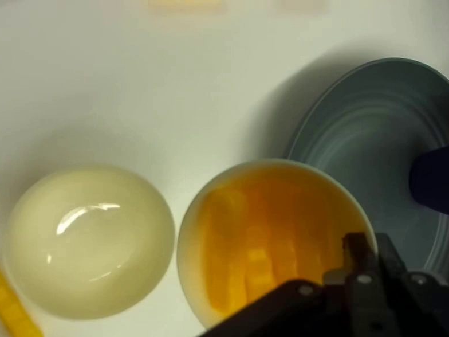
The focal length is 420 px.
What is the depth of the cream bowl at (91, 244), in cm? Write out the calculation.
Physical span ≈ 8.0 cm
Edges: (75, 170), (99, 318)
Span in pixels = sqrt((99 - 75)^2 + (318 - 170)^2) = 150 px
Depth = focal length * physical span / span in pixels = 420 * 8.0 / 150 = 22.4 cm
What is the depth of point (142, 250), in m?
0.25
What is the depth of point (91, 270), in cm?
23.9
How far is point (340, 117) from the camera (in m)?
0.33
